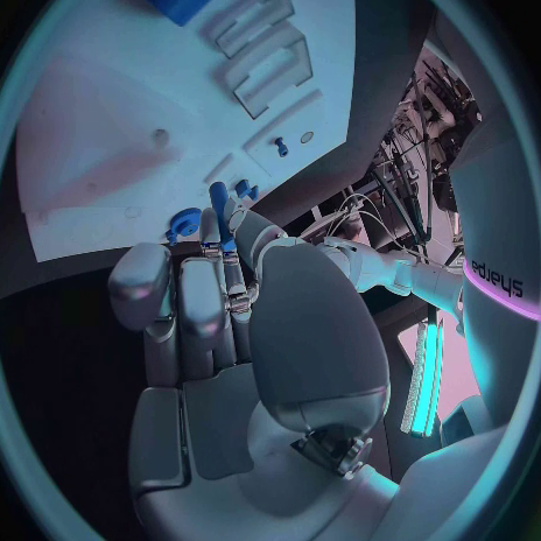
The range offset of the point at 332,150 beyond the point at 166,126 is 7.5 inches.
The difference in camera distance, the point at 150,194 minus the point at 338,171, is -10.4 inches.
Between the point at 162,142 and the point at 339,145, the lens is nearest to the point at 162,142.
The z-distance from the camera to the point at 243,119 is 5.4 inches.
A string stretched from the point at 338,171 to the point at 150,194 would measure 18.6 inches.
